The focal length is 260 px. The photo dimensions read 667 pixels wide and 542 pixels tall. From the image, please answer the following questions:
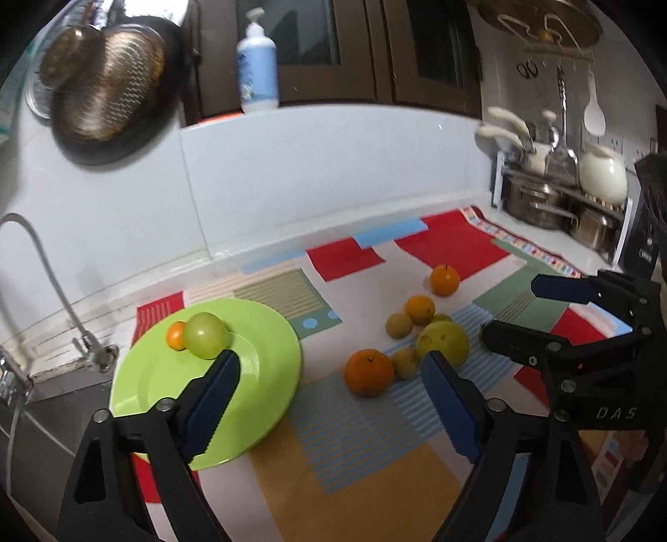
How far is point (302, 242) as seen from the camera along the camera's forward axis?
413 millimetres

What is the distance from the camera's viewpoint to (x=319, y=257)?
1.321 feet

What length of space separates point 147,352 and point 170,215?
0.195m

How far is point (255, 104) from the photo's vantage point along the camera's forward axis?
0.298 m

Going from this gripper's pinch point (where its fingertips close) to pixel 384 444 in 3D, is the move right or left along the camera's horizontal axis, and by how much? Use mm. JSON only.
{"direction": "right", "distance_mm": 42}

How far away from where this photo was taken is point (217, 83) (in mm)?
291

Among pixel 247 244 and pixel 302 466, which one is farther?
pixel 247 244

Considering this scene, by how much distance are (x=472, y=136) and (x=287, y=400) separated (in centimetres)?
66.7

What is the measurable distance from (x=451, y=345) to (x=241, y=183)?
0.340 meters

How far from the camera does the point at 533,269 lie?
33.7cm

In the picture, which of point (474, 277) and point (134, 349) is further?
point (474, 277)

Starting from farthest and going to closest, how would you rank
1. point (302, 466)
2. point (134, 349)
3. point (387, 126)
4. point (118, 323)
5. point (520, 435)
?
point (387, 126), point (118, 323), point (134, 349), point (302, 466), point (520, 435)

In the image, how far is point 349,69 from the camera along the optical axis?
36.6 centimetres

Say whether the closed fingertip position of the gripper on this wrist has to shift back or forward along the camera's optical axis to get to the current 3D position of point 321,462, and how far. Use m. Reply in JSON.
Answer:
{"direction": "forward", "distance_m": 0.027}

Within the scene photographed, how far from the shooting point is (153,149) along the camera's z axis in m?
0.254

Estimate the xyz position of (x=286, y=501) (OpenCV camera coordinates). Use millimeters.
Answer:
(-31, 154, 130)

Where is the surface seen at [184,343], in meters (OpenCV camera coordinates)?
(-0.152, 0.062, 0.230)

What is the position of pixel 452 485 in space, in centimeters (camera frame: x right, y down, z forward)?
(8.8, 14.5, 12.5)

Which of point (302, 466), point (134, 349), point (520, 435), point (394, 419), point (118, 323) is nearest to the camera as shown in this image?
point (520, 435)

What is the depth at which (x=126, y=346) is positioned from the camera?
0.276m

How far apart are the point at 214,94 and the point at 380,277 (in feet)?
1.314

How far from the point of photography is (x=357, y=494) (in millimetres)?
133

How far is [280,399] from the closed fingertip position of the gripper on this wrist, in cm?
9.6

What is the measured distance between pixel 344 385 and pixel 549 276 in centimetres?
19.7

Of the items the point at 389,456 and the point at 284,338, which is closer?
the point at 389,456

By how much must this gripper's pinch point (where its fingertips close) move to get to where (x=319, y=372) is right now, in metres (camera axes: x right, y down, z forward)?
(-0.010, 0.050, 0.102)

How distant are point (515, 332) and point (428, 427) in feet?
0.378
